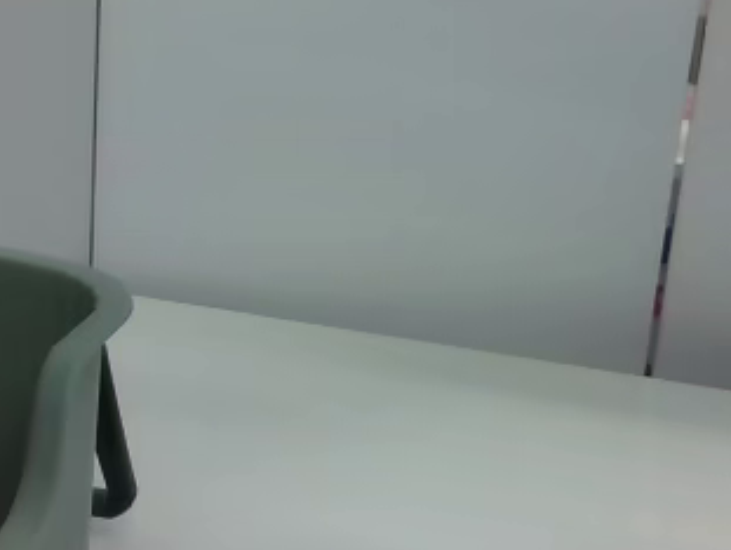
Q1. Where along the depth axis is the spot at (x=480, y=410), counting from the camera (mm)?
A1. 819 mm.

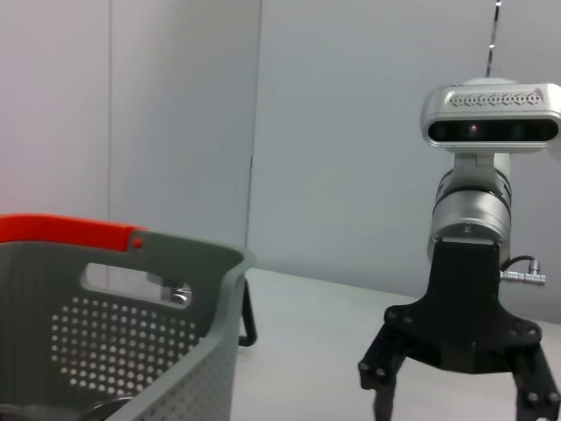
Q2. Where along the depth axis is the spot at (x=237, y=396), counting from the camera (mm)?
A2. 560 mm.

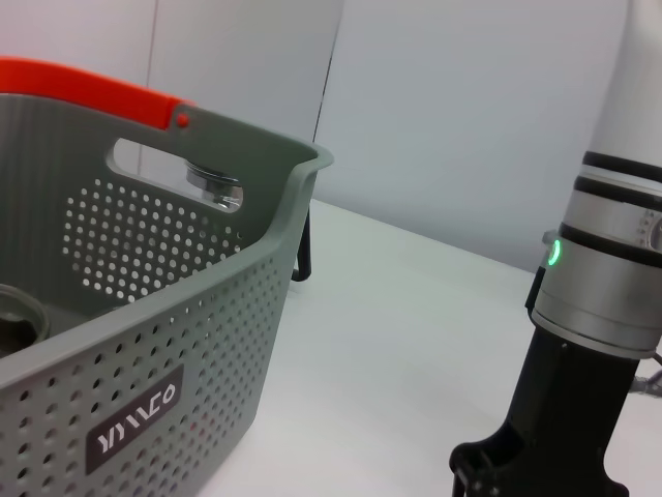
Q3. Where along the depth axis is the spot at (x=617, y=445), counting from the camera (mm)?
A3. 503 mm.

